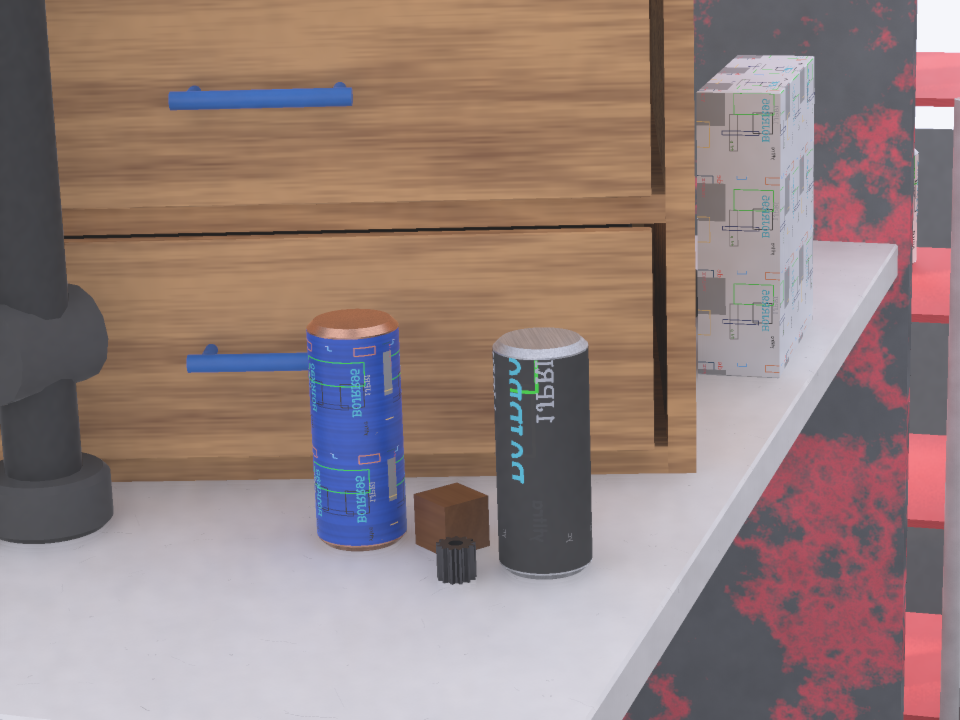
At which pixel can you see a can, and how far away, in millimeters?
[357, 429], 1366 millimeters

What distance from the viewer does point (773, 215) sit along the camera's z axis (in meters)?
1.666

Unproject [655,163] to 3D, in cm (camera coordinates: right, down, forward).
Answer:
(11.4, -12.7, 154.9)

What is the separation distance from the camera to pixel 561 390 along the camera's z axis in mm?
1306

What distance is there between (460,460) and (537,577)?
189 millimetres

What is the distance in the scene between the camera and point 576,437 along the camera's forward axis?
1.319 metres

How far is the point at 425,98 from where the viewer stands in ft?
4.710

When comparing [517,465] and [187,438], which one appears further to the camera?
[187,438]

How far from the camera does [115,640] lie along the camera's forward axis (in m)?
1.274

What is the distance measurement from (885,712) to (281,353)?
0.951 metres

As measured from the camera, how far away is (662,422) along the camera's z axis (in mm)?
1550

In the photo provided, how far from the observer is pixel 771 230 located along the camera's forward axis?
167.0 cm

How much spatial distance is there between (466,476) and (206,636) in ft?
0.935

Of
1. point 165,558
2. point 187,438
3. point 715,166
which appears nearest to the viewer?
point 165,558

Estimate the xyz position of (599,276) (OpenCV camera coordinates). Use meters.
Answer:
(0.073, -0.051, 1.462)

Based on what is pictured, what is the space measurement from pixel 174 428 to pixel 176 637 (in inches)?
9.87

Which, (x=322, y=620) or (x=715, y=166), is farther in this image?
(x=715, y=166)

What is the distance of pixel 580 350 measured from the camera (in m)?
1.310
